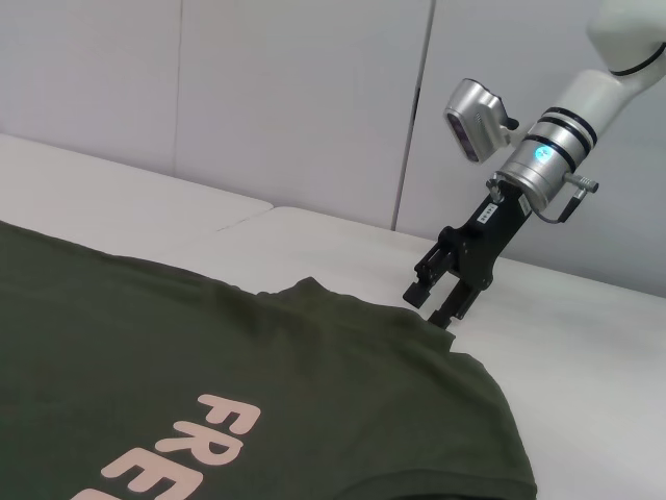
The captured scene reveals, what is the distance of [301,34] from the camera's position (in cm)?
86.9

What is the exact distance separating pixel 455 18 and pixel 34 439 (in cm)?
66.6

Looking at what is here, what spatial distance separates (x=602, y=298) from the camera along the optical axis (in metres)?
0.759

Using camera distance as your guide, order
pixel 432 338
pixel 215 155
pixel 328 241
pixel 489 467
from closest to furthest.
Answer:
pixel 489 467
pixel 432 338
pixel 328 241
pixel 215 155

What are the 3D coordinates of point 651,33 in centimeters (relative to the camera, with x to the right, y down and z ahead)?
(27.8, -18.8, 54.6)

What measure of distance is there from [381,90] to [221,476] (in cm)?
61.0

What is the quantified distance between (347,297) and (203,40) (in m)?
0.500

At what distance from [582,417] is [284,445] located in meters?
0.241

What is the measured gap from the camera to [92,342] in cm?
49.3

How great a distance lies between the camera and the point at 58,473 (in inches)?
13.91

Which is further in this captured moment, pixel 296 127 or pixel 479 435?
pixel 296 127

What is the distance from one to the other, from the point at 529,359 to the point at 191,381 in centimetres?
30.2

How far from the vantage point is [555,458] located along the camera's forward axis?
1.430 ft

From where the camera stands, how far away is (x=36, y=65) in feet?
3.393

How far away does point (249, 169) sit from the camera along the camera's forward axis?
3.148 feet

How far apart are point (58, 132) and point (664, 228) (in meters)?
0.917

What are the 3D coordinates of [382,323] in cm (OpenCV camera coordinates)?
(5.2, 6.4, 58.1)

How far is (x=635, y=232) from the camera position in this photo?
80.0 cm

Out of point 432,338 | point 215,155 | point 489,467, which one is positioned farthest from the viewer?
point 215,155

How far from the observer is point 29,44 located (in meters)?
1.027

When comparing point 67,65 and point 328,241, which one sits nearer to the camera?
point 328,241

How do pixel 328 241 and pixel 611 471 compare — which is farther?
pixel 328 241

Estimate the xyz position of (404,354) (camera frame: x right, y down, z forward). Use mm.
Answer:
(66, 84, 531)
